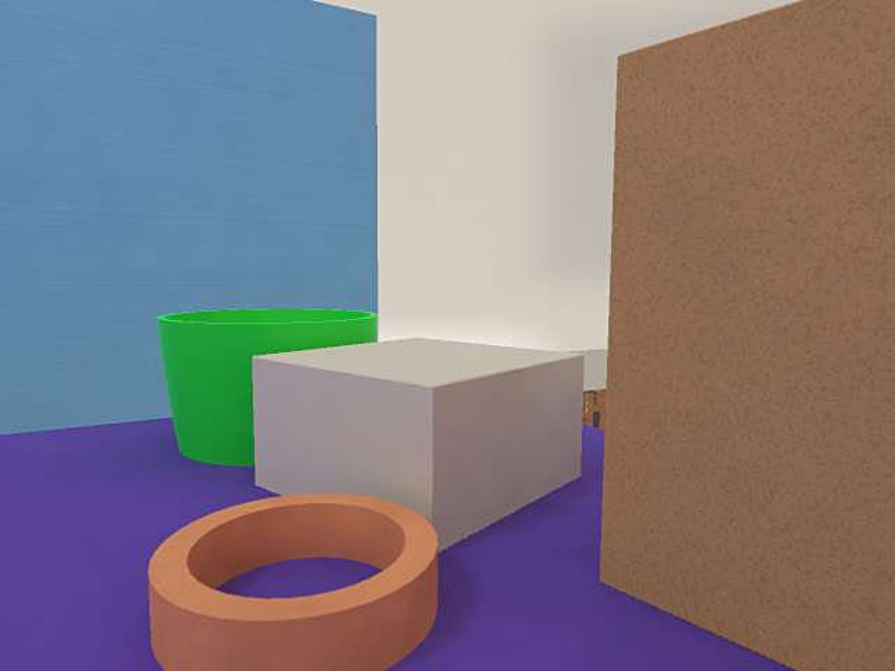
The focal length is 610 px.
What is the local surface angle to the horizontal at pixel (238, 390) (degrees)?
83 degrees
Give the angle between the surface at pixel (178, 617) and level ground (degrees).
90 degrees
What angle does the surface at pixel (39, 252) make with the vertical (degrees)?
0 degrees
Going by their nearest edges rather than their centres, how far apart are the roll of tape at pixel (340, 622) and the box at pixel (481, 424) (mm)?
10 millimetres
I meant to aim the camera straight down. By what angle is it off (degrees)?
84 degrees
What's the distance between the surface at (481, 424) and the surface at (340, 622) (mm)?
123 millimetres
